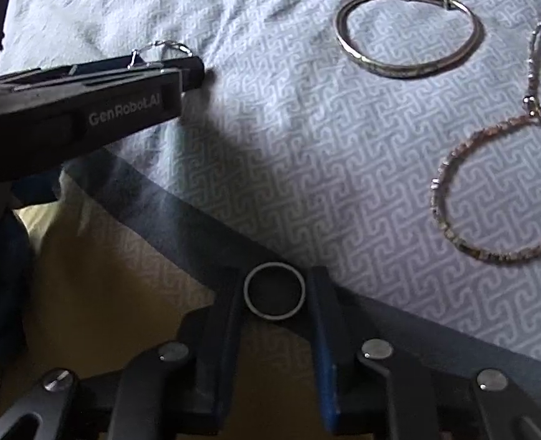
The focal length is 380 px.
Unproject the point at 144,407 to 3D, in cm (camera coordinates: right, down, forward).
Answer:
(-2.3, 3.5, 6.2)

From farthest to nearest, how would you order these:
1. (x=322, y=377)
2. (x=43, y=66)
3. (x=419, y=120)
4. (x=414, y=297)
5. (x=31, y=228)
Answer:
(x=43, y=66) → (x=31, y=228) → (x=419, y=120) → (x=414, y=297) → (x=322, y=377)

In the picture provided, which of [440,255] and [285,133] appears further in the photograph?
[285,133]

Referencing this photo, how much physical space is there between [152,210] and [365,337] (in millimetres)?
99

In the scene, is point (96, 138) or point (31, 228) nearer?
point (96, 138)

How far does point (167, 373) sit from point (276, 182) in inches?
3.17

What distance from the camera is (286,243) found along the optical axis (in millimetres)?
125

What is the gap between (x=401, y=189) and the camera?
0.392ft

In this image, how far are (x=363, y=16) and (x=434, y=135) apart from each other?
0.08 m

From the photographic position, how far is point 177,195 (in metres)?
0.15

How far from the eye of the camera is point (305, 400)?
0.330ft

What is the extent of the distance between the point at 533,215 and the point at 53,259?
0.616 ft

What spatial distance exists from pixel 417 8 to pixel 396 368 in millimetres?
168

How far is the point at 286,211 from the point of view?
12.9 cm

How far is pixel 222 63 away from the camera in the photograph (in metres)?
0.18

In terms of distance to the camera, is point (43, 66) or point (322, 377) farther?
point (43, 66)

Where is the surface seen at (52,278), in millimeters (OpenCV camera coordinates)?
(-95, 28, 147)

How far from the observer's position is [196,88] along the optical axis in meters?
0.17

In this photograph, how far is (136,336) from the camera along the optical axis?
12.6 centimetres

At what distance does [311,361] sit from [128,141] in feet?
0.42

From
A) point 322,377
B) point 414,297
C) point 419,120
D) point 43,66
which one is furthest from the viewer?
point 43,66

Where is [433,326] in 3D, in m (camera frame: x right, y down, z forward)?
(0.045, 0.031, 0.098)

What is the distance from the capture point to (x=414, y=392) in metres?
0.06
